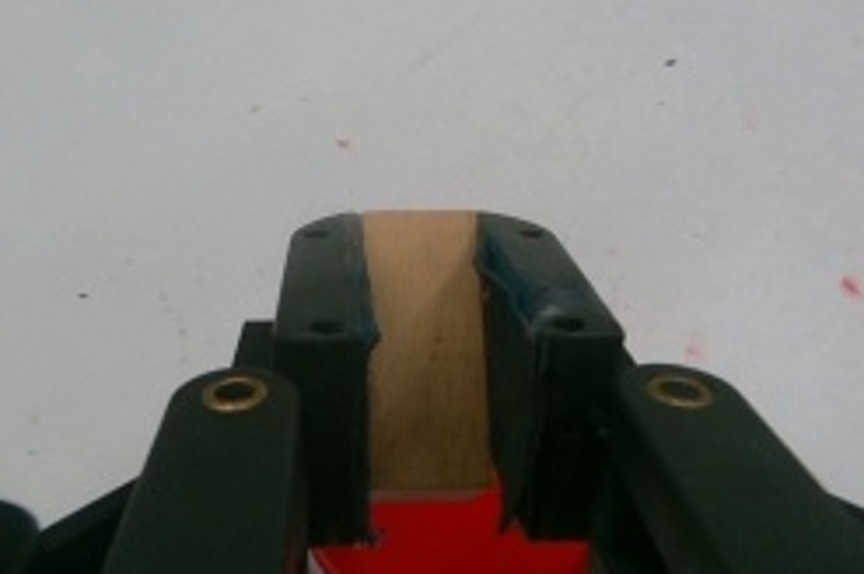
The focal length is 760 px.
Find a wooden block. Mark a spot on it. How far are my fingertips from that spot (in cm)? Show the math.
Where the fingertips would meet: pixel (411, 296), depth ≈ 10.8 cm
Wooden block: pixel (425, 379), depth ≈ 10.2 cm
Forward = object depth - fingertip depth = 10.2 - 10.8 = -0.6 cm
Right of the fingertips ≈ 0.2 cm
Down from the fingertips ≈ 1.1 cm
Straight-line distance = √(forward² + right² + down²) = √((-0.6)² + 0.2² + 1.1²) = 1.3 cm
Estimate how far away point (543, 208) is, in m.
0.20
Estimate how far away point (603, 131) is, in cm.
20.8
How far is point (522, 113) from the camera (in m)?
0.21
